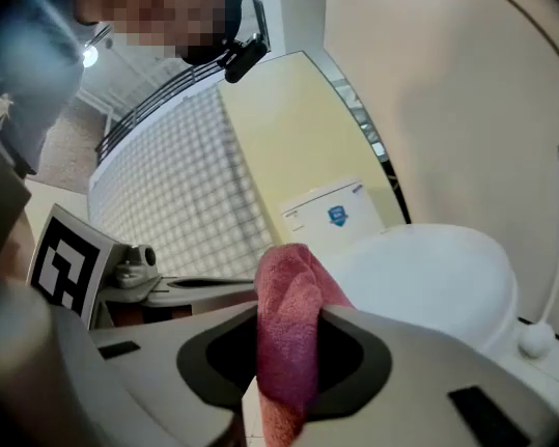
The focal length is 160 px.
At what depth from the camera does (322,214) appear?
0.524m

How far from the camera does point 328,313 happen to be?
8.0 cm

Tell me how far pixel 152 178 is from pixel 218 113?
2.138 ft

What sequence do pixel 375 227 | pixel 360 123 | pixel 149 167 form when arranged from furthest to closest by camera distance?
1. pixel 149 167
2. pixel 360 123
3. pixel 375 227

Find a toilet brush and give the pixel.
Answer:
(536, 340)

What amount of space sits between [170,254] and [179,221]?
0.246 m

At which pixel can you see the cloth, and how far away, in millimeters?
(288, 340), 78 millimeters

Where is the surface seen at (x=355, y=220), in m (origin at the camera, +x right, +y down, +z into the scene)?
(0.267, -0.011, 0.514)

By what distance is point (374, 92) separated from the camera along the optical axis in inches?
22.95

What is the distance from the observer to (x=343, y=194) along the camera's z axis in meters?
0.522

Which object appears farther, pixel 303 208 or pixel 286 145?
pixel 286 145

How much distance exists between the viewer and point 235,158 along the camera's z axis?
819 mm

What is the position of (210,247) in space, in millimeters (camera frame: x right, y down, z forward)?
(-403, 138, 864)

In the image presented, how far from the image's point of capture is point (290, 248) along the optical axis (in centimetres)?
10.9

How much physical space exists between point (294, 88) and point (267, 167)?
52.3 cm

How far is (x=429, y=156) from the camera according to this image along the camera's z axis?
0.451 meters

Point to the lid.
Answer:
(426, 278)

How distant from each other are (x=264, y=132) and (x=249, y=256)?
0.686m

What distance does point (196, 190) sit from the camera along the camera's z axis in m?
0.868

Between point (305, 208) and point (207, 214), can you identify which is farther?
point (207, 214)
